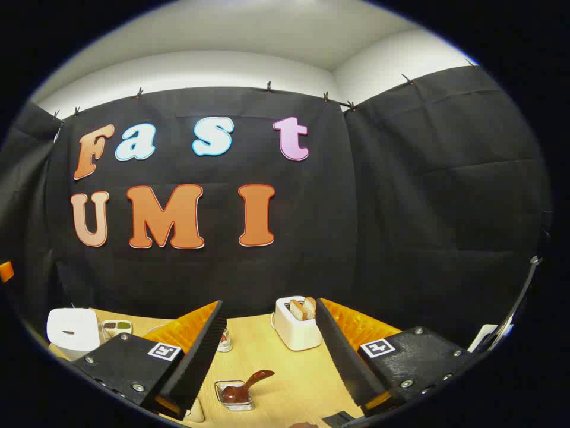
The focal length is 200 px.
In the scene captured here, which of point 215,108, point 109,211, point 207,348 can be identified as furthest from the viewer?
point 215,108

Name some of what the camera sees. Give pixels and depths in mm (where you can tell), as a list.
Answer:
- white toaster (298, 324): 452 mm
- small clear square holder (241, 406)
- divided dish (116, 327)
- small jar (224, 340)

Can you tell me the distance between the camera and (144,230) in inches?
25.67

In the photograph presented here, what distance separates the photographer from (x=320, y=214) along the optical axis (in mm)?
916

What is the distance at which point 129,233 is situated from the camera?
62.6 cm

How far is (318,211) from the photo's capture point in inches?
35.98

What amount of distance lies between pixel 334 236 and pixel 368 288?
0.378m

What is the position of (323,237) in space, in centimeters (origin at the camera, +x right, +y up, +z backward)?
(19.2, -13.1, -92.0)

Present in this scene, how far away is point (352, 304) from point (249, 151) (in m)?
1.071

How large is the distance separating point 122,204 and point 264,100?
0.925 m

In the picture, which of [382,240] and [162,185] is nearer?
[162,185]

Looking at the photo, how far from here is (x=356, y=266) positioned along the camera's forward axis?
95.8 cm

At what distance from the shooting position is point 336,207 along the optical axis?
3.111ft

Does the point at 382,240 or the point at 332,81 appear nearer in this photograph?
the point at 382,240

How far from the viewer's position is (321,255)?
91.6 centimetres

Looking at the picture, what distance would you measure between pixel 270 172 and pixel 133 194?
64.2 cm

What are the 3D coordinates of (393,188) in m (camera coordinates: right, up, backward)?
(0.526, 0.138, -0.791)

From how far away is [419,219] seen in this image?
0.673 metres
